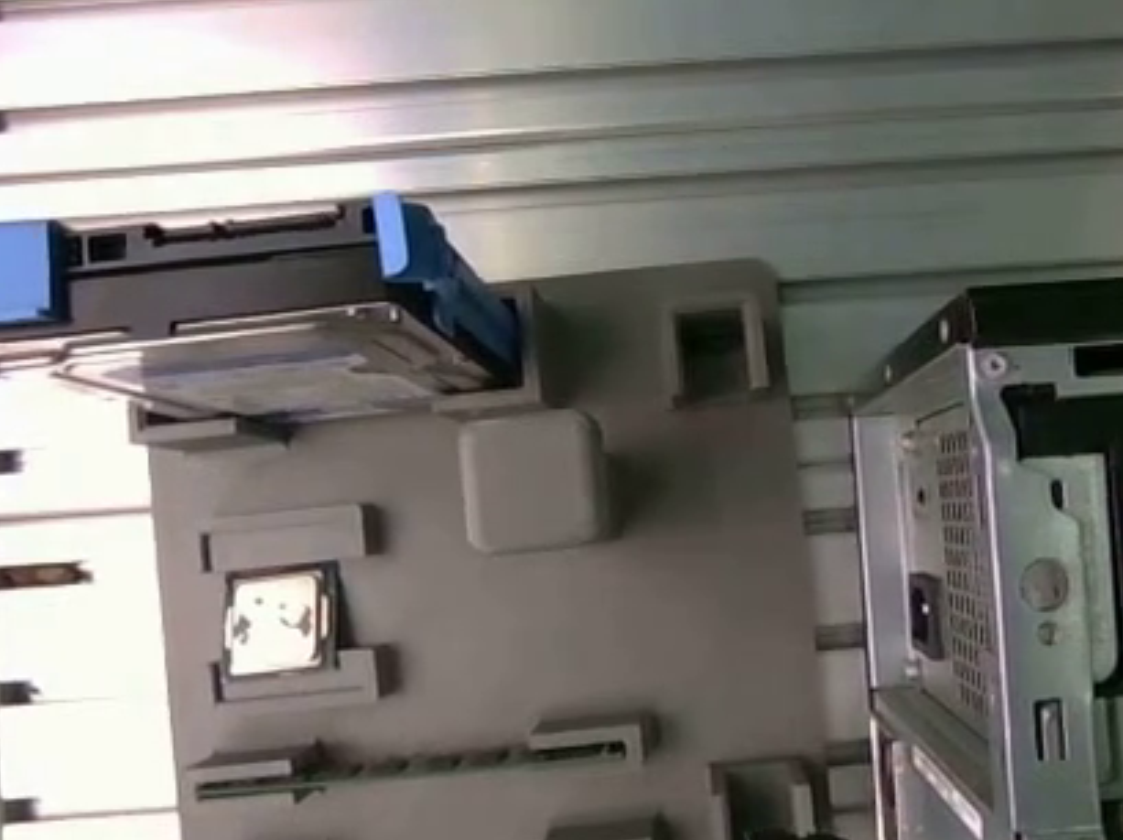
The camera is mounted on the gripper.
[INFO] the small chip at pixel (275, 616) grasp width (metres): 0.035
